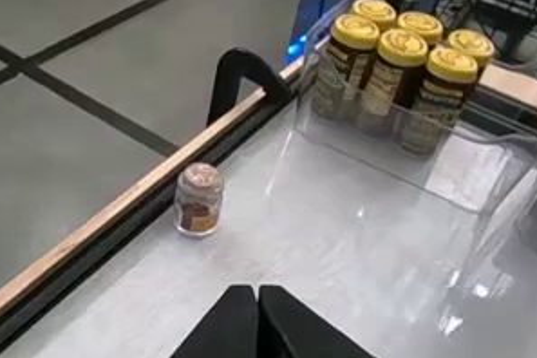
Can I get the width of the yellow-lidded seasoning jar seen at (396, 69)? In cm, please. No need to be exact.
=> roughly 5 centimetres
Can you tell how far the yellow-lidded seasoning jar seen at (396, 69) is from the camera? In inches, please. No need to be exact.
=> roughly 23 inches
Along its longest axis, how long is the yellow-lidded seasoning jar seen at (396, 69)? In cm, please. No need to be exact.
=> roughly 11 centimetres
